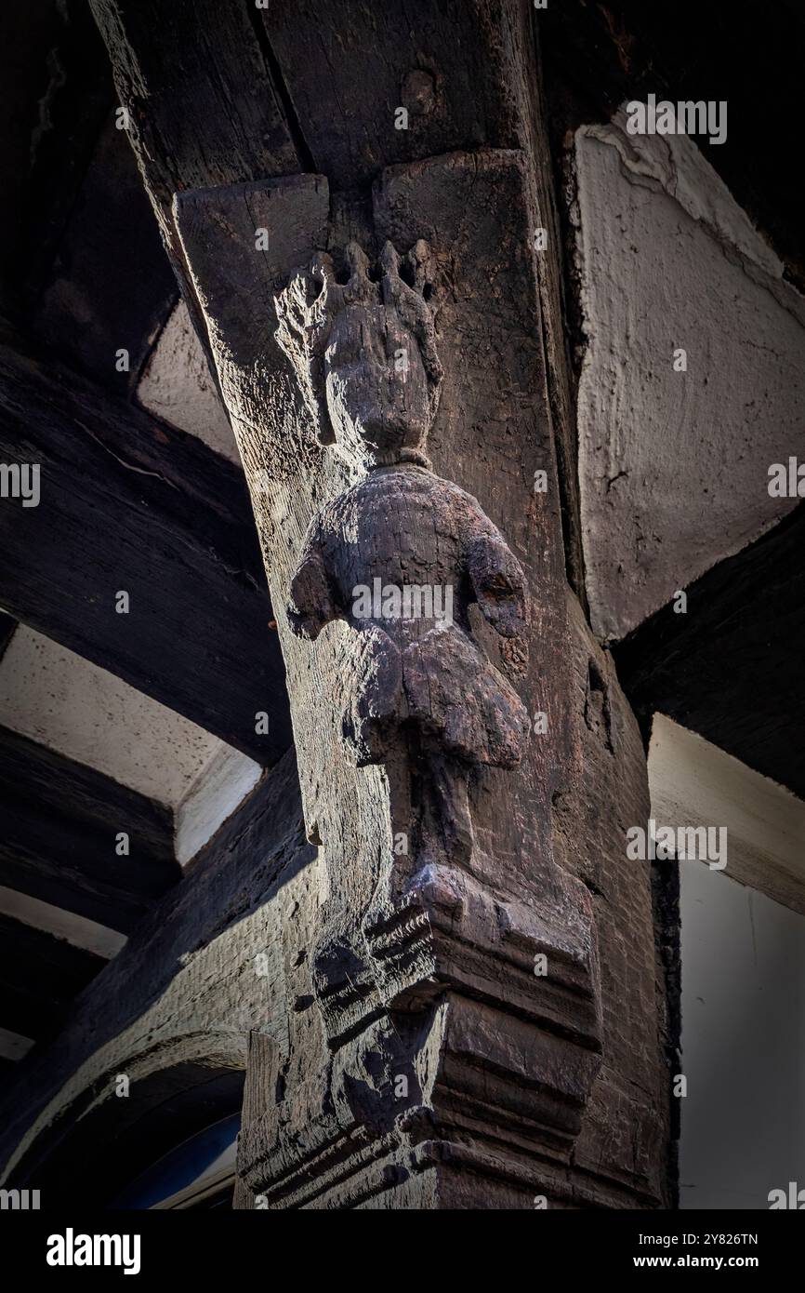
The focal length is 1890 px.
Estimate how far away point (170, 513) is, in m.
2.167
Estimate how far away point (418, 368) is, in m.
1.666
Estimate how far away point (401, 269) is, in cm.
173.2
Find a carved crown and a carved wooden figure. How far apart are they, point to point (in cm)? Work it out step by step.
Carved crown: pixel (358, 288), depth ~ 168.8 cm
Carved wooden figure: pixel (401, 547), depth ~ 156.8 cm
Gap across the image ~ 24.0 cm
Depth gap = 168.8 - 156.8 = 12.0 cm
Distance = sqrt(gap across the image**2 + depth gap**2) = sqrt(24.0**2 + 12.0**2) = 26.8 cm
